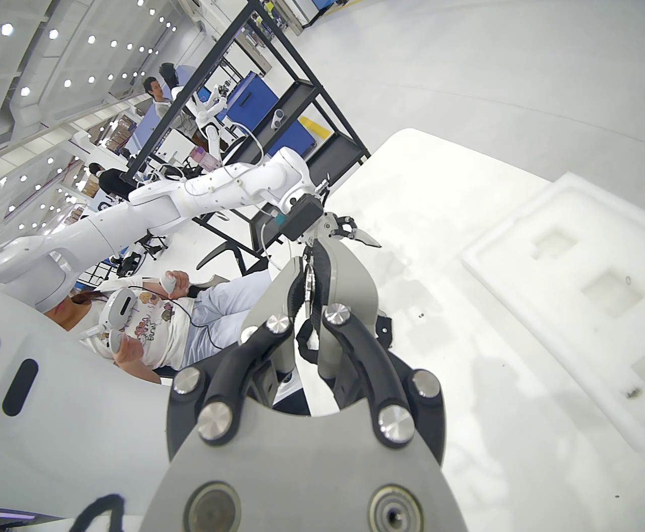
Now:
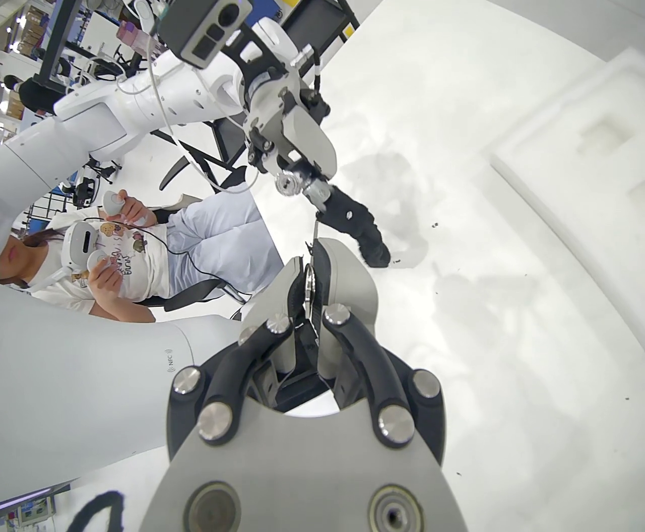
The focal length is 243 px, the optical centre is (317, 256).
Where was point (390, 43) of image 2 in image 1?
[388, 174]
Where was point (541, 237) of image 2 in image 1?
[513, 329]
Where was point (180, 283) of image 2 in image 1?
[194, 355]
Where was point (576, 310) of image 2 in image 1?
[554, 400]
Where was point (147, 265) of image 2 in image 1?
[169, 334]
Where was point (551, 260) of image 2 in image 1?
[524, 350]
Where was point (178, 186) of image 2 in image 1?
[212, 268]
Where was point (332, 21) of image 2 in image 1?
[350, 154]
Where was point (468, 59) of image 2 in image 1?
[444, 186]
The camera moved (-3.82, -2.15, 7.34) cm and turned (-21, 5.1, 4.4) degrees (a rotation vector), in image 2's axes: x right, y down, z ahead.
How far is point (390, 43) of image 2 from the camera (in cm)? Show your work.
Same point in image 1: (388, 174)
Lens distortion: too large to triangulate
Depth ~ 46.5 cm
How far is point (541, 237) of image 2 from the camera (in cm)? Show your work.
Same point in image 1: (513, 329)
Lens distortion: too large to triangulate
Depth ~ 30.1 cm
